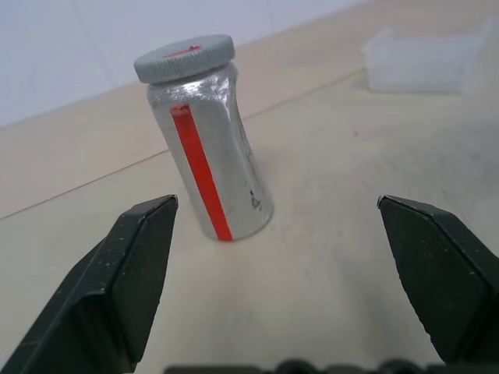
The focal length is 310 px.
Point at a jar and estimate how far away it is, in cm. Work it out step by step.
Pixel: (210, 155)
Endpoints: (179, 41), (241, 239)
Size in pixels = sqrt((241 - 179)**2 + (239 - 41)**2) = 207 px
Real size ~ 12.3 cm
Distance = focal length * real size / size in pixels = 310 * 12.3 / 207 = 18.4 cm
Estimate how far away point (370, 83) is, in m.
0.33
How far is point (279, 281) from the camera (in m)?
0.16
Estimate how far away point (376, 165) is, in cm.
22.8
